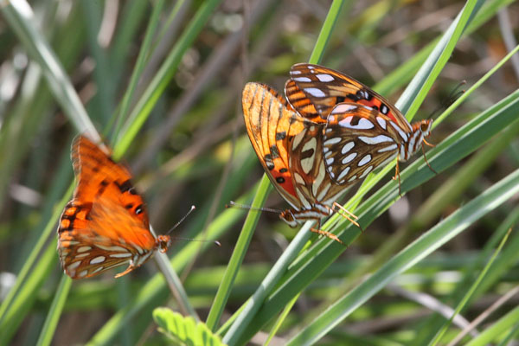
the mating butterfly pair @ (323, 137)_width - 0.046 m
